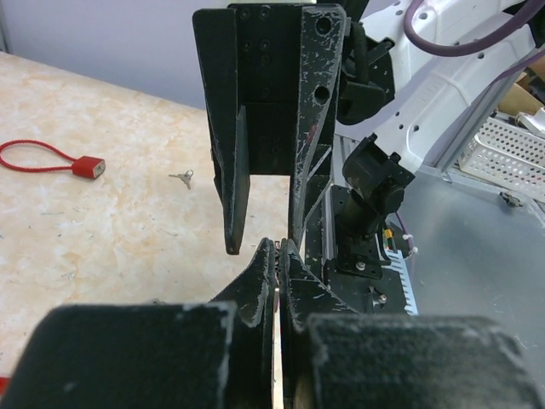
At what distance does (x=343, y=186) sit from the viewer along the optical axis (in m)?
0.632

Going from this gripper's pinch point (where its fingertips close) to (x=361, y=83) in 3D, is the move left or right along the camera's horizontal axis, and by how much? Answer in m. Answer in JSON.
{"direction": "right", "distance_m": 0.070}

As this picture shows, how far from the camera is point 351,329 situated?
33 millimetres

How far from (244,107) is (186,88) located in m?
0.598

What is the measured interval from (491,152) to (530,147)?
0.239 metres

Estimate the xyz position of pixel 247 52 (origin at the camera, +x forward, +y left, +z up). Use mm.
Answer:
(180, 16, 83)

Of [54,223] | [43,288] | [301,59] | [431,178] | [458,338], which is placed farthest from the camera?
[431,178]

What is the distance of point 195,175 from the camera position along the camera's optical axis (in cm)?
54.1

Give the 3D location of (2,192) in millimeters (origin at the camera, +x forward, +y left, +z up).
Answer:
(413, 345, 15)

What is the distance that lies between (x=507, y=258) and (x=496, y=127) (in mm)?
494

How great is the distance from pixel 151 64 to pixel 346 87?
0.574 metres

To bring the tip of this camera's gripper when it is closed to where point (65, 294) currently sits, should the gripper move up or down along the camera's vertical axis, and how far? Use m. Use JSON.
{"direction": "down", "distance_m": 0.074}

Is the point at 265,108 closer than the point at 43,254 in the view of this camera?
Yes

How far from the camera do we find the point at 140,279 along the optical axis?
0.379m

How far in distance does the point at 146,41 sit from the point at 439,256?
2.274 ft

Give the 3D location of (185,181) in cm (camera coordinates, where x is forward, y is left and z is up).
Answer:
(52.2, 14.4, 3.8)

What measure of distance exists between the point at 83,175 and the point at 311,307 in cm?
48.4

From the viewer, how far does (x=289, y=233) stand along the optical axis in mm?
157

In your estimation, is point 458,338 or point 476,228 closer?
point 458,338

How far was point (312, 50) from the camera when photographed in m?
0.163

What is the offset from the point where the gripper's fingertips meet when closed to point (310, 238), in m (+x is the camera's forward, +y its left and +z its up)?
(0.363, -0.050, -0.032)

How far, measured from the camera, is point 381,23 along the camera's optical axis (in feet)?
1.003

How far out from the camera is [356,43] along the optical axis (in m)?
0.271

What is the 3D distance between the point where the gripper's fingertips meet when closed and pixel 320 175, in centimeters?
7.2

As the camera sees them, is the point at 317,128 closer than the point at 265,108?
Yes

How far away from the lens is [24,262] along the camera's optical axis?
1.167 feet

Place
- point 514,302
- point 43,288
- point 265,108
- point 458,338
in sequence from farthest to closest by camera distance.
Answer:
point 514,302
point 43,288
point 265,108
point 458,338
